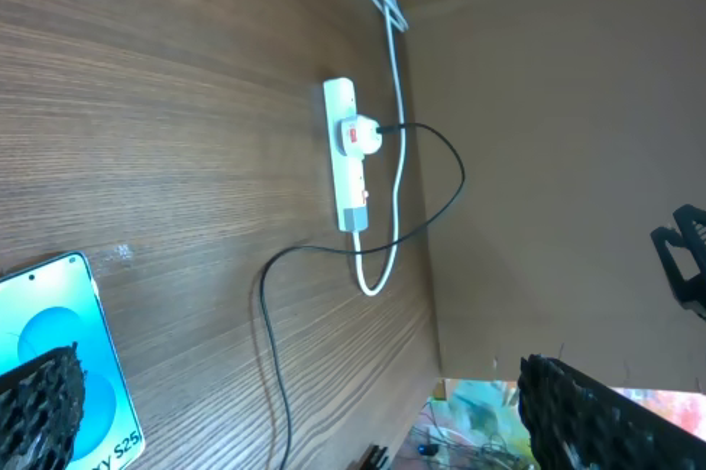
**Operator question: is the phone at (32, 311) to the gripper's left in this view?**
Yes

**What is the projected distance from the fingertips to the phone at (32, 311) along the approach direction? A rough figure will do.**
14 cm

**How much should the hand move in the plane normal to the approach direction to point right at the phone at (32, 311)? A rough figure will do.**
16 cm left, then 9 cm down

